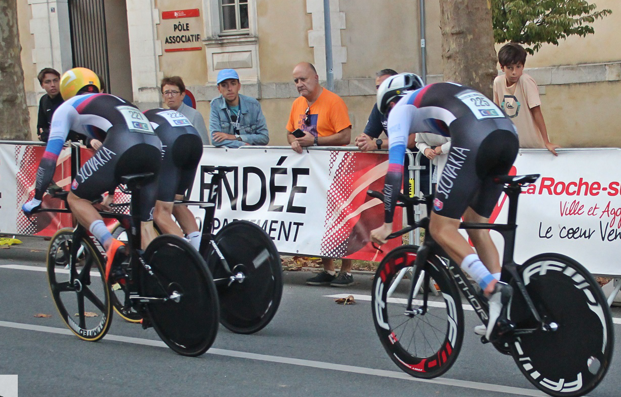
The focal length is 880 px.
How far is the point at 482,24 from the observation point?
918 centimetres

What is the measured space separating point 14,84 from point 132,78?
939 cm

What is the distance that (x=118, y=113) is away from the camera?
590 cm

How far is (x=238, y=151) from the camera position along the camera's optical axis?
8.88m

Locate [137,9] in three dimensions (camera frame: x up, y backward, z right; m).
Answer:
(4.81, -22.47, -4.39)

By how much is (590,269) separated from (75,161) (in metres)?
5.79

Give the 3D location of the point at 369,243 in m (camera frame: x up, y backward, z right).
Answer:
(-0.42, -8.12, 0.55)

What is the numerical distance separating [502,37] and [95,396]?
1513 cm

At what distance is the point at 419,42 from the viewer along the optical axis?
22.4 m

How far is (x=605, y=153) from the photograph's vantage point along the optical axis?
22.9 feet

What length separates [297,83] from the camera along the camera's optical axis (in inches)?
344

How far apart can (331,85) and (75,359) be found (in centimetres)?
1568

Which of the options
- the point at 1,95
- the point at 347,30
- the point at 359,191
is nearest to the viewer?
the point at 359,191

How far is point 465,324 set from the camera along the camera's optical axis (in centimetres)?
666

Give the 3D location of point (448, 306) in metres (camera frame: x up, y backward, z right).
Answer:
(-0.61, -4.96, 0.78)

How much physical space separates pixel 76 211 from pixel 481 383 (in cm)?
290

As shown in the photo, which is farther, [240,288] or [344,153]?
[344,153]

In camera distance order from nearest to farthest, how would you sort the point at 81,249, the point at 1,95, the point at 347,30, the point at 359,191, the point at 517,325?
the point at 517,325 → the point at 81,249 → the point at 359,191 → the point at 1,95 → the point at 347,30

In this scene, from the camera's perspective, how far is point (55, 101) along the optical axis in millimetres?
11074

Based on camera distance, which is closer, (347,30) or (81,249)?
(81,249)

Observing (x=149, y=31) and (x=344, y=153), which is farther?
(x=149, y=31)

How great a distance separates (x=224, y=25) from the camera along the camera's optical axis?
73.4 ft

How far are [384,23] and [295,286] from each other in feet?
48.4
